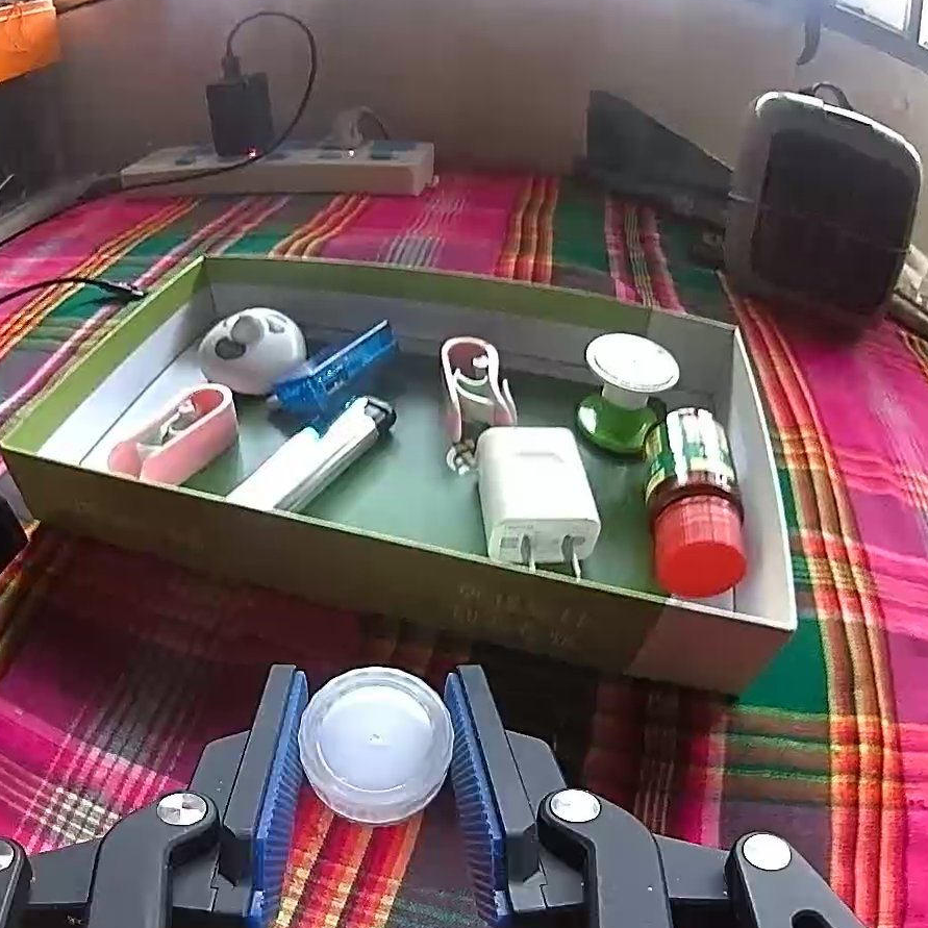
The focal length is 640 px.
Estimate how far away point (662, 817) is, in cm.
13.7
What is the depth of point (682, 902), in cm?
6.3
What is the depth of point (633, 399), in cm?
21.0
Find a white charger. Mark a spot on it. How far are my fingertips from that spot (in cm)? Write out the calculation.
Where the fingertips would meet: pixel (374, 702), depth: about 12.9 cm
White charger: pixel (531, 477), depth: about 18.6 cm
Ahead = object depth - fingertip depth = 18.6 - 12.9 = 5.7 cm
Right of the fingertips: about 4.7 cm
Down from the fingertips: about -5.1 cm
Straight-line distance = sqrt(ahead^2 + right^2 + down^2) = sqrt(5.7^2 + 4.7^2 + (-5.1)^2) = 9.0 cm
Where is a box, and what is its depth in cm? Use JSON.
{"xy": [393, 543], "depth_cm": 15.4}
